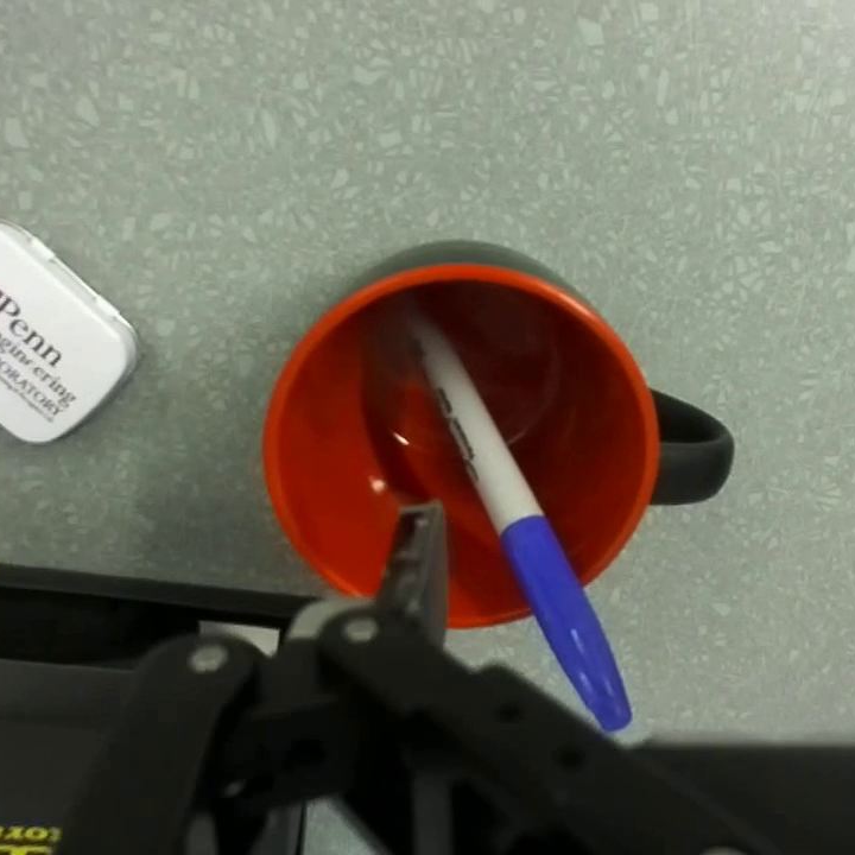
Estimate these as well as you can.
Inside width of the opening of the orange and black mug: 8 cm
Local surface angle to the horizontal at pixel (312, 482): 86°
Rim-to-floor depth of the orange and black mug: 8 cm
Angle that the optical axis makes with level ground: 69°
